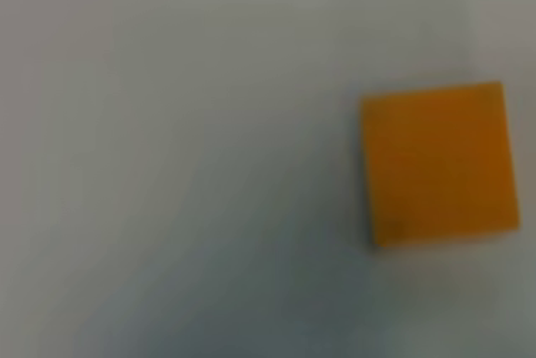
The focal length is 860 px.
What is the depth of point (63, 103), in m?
0.286
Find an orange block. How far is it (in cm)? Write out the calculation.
Position in the image: (438, 154)
Endpoints: (430, 91), (447, 237)
Size in pixels = √((447 − 430)² + (237 − 91)²) = 147 px
Real size ≈ 4.4 cm
Distance from the camera = focal length × real size / size in pixels = 860 × 4.4 / 147 = 25.7 cm
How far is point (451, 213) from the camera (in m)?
0.255
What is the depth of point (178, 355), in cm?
28.3
